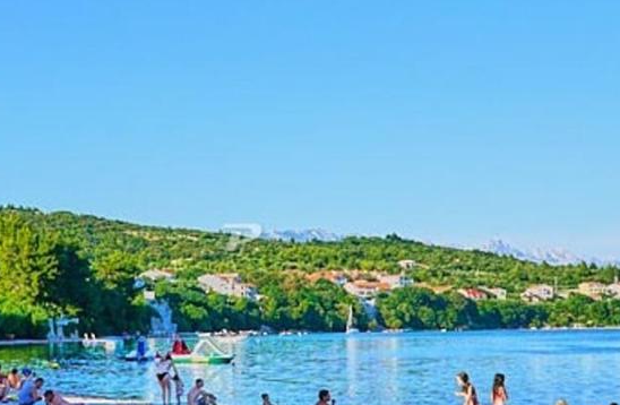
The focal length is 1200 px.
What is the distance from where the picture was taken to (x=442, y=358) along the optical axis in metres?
72.0

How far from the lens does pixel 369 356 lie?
73661mm

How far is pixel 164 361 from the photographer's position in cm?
2971

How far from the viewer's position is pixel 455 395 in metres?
40.3

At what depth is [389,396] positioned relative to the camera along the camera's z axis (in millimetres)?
39744

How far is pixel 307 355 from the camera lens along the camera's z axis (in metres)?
76.3

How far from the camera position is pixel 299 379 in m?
49.4

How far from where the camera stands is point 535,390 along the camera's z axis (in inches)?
1730
